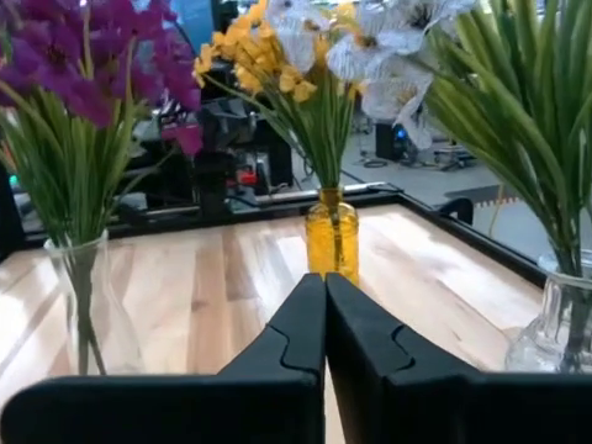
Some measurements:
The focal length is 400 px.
Estimate how far from the lens the spot at pixel column 463, row 58 is. Use centimetres. Roughly is fine. Don't use digits.
=> Eighteen centimetres.
How far is it from the spot at pixel column 250, row 30 over to the spot at pixel column 463, row 58? Use centimetres. Roughly is fine. Don't use digits.
=> Thirty-two centimetres.
Please give distance of the spot at pixel column 590, row 347 from the spot at pixel column 127, row 133. Use centimetres. Roughly is fine. Don't use digits.
=> Thirty-five centimetres.
What's the depth to the spot at pixel column 231, row 331? Use centimetres. Roughly is fine. Don't use digits.
=> Forty-seven centimetres.
